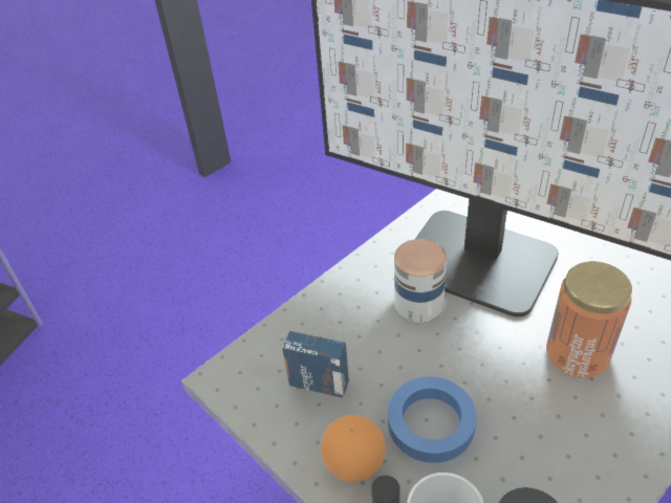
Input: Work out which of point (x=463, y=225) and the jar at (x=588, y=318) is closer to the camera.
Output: The jar at (x=588, y=318)
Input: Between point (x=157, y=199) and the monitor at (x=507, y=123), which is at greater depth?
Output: Point (x=157, y=199)
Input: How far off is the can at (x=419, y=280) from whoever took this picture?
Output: Roughly 95.7cm
